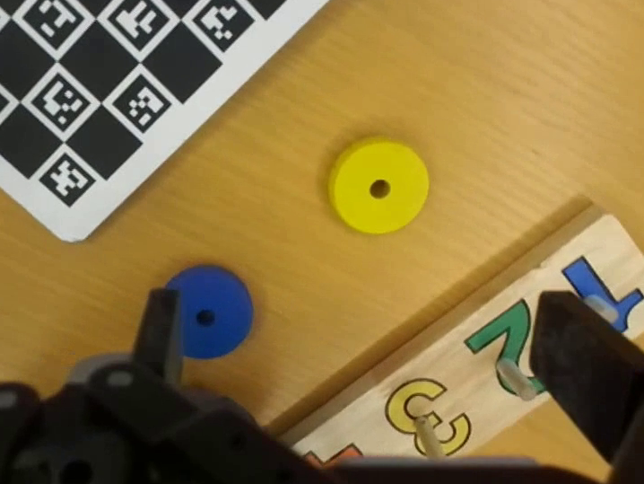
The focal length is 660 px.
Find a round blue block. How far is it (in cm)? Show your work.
Location: (223, 322)
Edges: (202, 264), (224, 356)
Size in pixels = √((224 - 202)² + (356 - 264)²) = 95 px
Actual size ≈ 3.9 cm
Depth = focal length · actual size / size in pixels = 660 · 3.9 / 95 = 27.1 cm
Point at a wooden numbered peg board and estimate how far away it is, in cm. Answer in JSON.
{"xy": [483, 353], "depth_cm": 26.2}
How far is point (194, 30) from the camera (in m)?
0.224
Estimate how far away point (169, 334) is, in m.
0.133
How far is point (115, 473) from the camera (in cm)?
11.5
